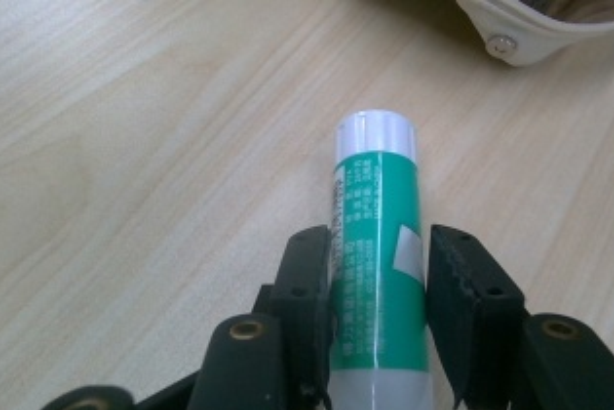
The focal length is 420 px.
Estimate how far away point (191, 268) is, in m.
0.13
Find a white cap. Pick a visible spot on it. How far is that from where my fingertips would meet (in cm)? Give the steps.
Where the fingertips would meet: at (375, 262), depth ≈ 11.4 cm
White cap: at (375, 131), depth ≈ 11.4 cm
Ahead = object depth − fingertip depth = 11.4 − 11.4 = 0.0 cm
Right of the fingertips ≈ 0.0 cm
Down from the fingertips ≈ -3.5 cm
Total distance = √(ahead² + right² + down²) = √(0.0² + 0.0² + (-3.5)²) = 3.5 cm
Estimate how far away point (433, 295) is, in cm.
9.4
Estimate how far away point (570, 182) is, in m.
0.15
